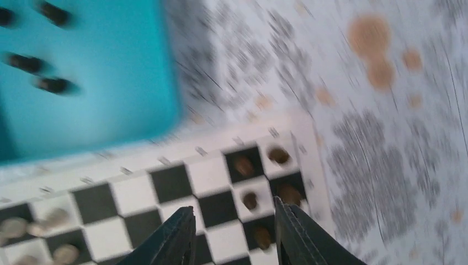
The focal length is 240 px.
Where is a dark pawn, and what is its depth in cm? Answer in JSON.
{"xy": [56, 14], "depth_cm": 19.7}
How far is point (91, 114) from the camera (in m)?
0.22
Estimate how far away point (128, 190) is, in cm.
22.8
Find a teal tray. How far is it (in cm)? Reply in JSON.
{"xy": [107, 52], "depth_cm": 21.5}
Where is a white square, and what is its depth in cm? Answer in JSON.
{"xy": [106, 234], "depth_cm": 22.9}
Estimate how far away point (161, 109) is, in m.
0.22
